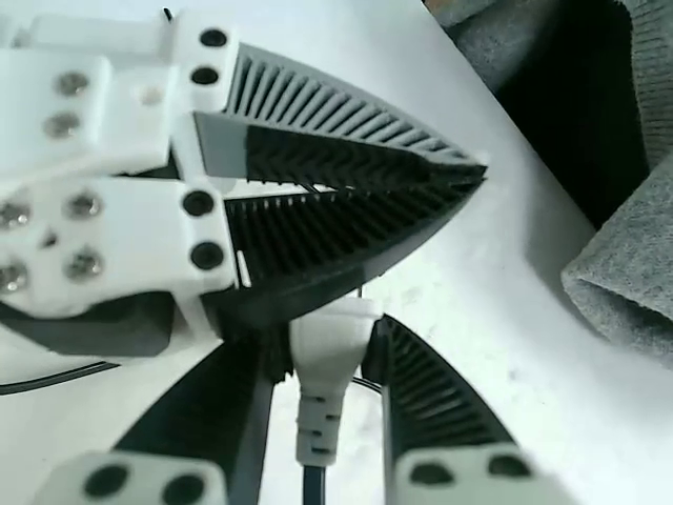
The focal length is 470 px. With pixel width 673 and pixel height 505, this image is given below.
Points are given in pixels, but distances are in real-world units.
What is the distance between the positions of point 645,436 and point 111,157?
430 millimetres

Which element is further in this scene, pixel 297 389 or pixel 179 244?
pixel 297 389

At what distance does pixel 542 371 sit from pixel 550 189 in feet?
0.600

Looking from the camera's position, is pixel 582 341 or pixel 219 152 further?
pixel 582 341

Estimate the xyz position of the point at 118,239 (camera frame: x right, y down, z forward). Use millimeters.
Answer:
(-43, -3, 91)

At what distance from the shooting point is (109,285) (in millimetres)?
88

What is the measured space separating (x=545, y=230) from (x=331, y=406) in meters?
0.356

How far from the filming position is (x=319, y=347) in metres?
0.125

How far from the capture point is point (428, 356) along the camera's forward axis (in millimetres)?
113

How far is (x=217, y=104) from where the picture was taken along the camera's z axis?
0.115 meters

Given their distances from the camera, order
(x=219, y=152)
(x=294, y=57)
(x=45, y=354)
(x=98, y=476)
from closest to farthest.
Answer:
(x=98, y=476) < (x=219, y=152) < (x=45, y=354) < (x=294, y=57)

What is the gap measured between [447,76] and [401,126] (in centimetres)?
38.9

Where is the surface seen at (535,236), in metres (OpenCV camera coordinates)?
(0.170, -0.015, 0.424)

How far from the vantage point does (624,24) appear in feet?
1.179

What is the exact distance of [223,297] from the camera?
96 mm

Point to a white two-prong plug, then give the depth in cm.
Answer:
[327, 363], 12.8 cm

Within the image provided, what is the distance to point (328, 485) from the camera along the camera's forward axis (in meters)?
0.269

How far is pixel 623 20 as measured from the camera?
359mm
